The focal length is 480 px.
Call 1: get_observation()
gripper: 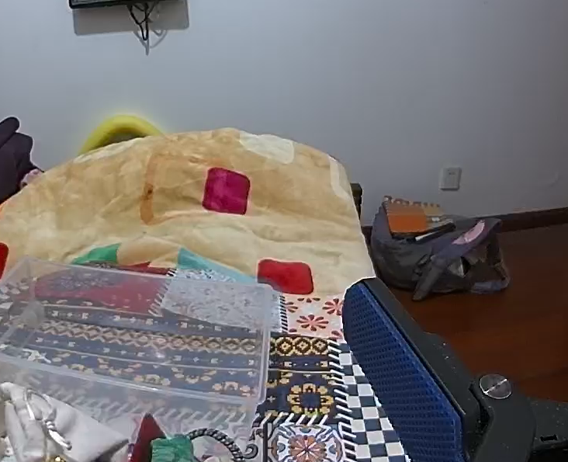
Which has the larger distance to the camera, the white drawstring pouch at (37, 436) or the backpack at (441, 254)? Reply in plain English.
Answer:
Of the white drawstring pouch at (37, 436) and the backpack at (441, 254), the more distant from the viewpoint is the backpack.
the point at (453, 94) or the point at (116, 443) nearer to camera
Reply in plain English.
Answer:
Of the point at (453, 94) and the point at (116, 443), nearest the camera position is the point at (116, 443).
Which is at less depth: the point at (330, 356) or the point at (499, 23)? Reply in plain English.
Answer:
Depth-wise, of the point at (330, 356) and the point at (499, 23), the nearer is the point at (330, 356).
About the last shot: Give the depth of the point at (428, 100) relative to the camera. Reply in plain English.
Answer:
Relative to the camera, the point at (428, 100) sits at a depth of 1.737 metres.
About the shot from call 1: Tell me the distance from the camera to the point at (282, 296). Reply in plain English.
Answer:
The point at (282, 296) appears at a camera distance of 0.686 metres.
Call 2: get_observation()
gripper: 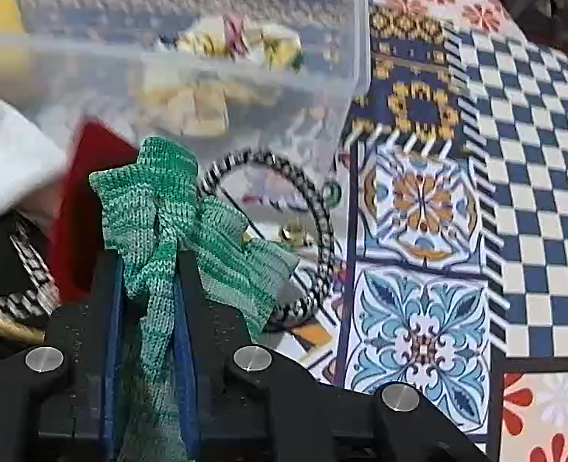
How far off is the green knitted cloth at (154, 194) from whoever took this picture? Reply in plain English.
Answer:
From where the picture was taken, the green knitted cloth at (154, 194) is about 0.116 metres away.
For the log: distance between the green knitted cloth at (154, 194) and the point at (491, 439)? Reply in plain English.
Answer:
distance from the green knitted cloth at (154, 194) to the point at (491, 439) is roughly 0.158 metres
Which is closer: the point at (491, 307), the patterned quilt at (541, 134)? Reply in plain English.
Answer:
Depth-wise, of the point at (491, 307) and the patterned quilt at (541, 134), the nearer is the point at (491, 307).
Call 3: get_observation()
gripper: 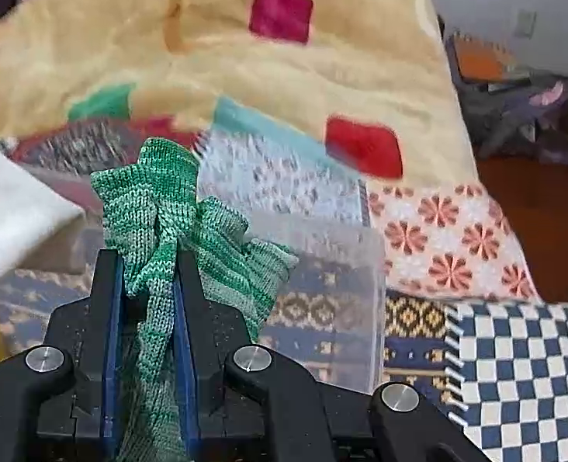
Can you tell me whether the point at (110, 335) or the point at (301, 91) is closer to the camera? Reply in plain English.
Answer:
Checking the point at (110, 335) against the point at (301, 91), the one with less depth is the point at (110, 335).
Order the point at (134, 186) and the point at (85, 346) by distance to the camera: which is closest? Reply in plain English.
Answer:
Comparing the point at (134, 186) and the point at (85, 346), the smaller distance from the camera belongs to the point at (85, 346).
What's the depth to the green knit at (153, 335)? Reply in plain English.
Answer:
The range from the camera to the green knit at (153, 335) is 0.106 metres.
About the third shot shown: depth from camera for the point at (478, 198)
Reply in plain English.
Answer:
The camera is separated from the point at (478, 198) by 0.457 metres.
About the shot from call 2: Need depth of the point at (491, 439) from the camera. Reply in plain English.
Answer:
Looking through the camera, the point at (491, 439) is about 0.166 metres away.
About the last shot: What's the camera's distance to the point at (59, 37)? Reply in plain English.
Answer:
The depth of the point at (59, 37) is 0.598 metres.
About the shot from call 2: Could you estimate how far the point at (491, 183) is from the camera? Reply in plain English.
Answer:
The image puts the point at (491, 183) at a depth of 0.229 metres.
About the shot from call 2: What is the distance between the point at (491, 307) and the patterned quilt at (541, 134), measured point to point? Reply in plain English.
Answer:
The Euclidean distance from the point at (491, 307) to the patterned quilt at (541, 134) measures 0.119 metres.
